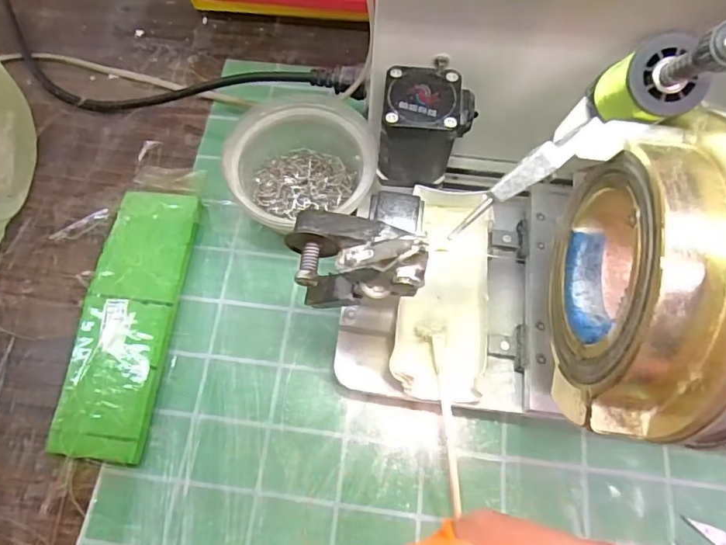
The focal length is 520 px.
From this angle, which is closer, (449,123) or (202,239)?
(449,123)

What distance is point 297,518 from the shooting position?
0.30 m

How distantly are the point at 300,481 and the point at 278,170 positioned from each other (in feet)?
0.68

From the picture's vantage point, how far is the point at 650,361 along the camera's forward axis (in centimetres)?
19.2

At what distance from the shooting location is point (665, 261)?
0.16m

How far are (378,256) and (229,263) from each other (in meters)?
0.18

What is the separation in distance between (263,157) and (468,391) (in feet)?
0.70

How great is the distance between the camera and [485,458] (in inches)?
12.39

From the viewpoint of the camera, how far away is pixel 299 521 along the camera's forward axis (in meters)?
0.30

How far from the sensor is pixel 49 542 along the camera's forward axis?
290mm

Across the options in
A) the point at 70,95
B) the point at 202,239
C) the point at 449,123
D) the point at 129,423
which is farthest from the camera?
the point at 70,95

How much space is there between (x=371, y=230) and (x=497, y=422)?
169mm

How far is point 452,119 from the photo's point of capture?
0.28 metres

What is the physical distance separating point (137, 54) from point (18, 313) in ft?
0.78

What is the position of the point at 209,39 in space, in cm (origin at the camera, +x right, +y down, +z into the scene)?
(-13.3, -20.2, 44.4)

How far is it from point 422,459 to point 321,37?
347mm

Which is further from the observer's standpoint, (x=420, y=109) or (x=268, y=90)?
(x=268, y=90)

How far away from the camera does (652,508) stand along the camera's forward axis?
308 millimetres

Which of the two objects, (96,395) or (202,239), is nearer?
(96,395)

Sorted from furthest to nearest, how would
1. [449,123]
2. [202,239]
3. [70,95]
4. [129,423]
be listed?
[70,95] → [202,239] → [129,423] → [449,123]

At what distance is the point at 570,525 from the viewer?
30.2cm

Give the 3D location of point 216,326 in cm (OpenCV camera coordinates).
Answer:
(-9.8, 3.6, 34.3)

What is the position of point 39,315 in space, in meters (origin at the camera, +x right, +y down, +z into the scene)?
(-0.220, 0.029, 0.342)
